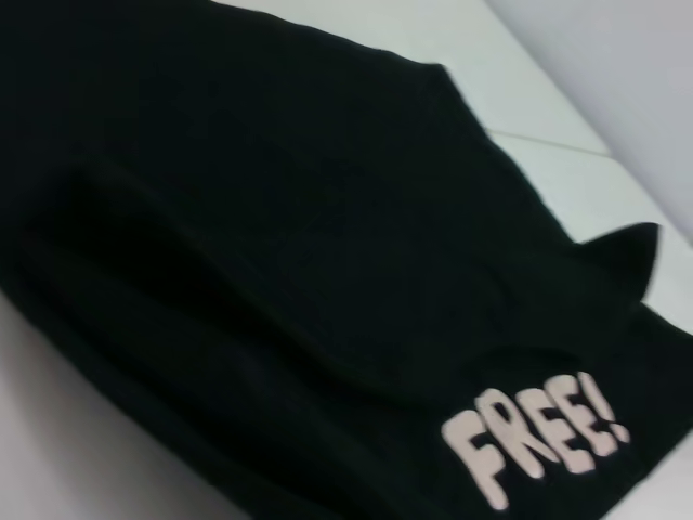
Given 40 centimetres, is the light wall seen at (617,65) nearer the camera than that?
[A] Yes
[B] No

B

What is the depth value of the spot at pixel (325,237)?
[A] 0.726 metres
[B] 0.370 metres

B

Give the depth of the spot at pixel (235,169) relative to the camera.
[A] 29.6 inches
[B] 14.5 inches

B

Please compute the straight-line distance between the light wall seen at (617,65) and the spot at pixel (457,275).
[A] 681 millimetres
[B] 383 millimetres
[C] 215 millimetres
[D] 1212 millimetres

A

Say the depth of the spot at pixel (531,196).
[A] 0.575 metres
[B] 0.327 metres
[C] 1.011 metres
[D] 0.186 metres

A

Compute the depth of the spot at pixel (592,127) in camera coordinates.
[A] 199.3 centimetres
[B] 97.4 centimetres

B

